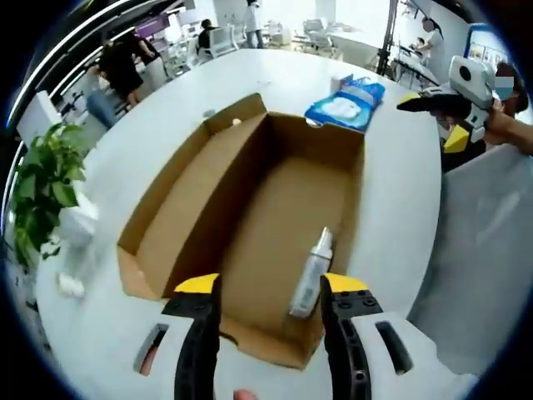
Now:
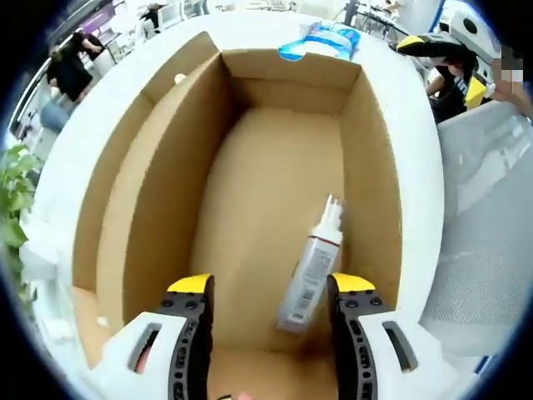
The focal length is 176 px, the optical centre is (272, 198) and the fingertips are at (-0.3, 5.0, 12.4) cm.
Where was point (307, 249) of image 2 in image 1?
[308, 262]
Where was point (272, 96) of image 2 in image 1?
[302, 147]
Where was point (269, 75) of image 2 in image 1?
[300, 134]
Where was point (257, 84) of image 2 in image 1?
[292, 137]
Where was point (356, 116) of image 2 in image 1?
[355, 173]
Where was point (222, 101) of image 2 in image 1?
[266, 146]
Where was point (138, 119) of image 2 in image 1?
[199, 142]
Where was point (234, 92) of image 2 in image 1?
[274, 141]
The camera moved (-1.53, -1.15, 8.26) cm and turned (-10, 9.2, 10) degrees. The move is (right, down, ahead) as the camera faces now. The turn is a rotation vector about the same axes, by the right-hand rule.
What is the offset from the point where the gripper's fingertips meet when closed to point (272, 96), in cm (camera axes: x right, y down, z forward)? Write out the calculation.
Match in image 1: (302, 147)
Lens distortion: too large to triangulate
Depth by eye: about 19.0 cm
Right of the camera: about 0.0 cm
Down from the camera: about -12.5 cm
From the fingertips = (right, down, depth) - fingertips = (0.0, -12.5, 19.0) - (-0.3, 5.0, 12.4) = (0.3, -17.5, 6.6) cm
Would the fingertips close on that exact spot? no
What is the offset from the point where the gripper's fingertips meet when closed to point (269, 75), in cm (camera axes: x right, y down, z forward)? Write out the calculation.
Match in image 1: (300, 134)
Lens distortion: too large to triangulate
Depth by eye: about 15.9 cm
Right of the camera: about -0.4 cm
Down from the camera: about -13.5 cm
From the fingertips = (right, down, depth) - fingertips = (-0.4, -13.5, 15.9) - (-0.3, 5.0, 12.4) = (-0.1, -18.5, 3.5) cm
Would the fingertips close on that exact spot? no
